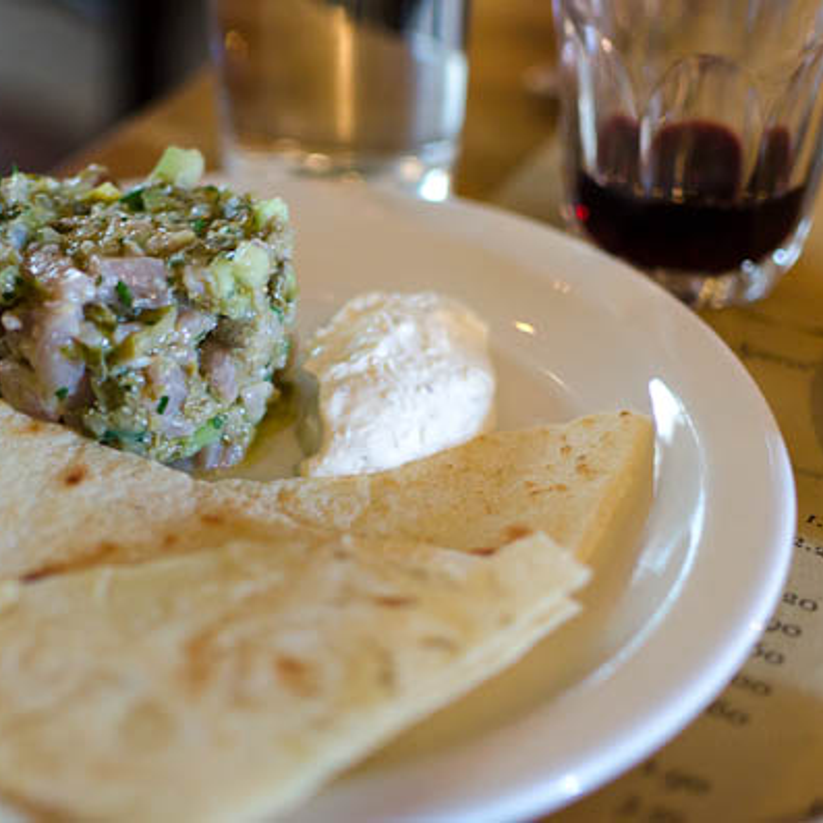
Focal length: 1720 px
Comparing the red wine in glass at (x=687, y=197) with the mackerel tartare mound at (x=133, y=307), the nearer to the camera is the mackerel tartare mound.
The estimated width of the white sauce dollop at (x=399, y=382) is 0.043 m.
A ruler laid along the red wine in glass at (x=687, y=197) would read about 0.061 m.
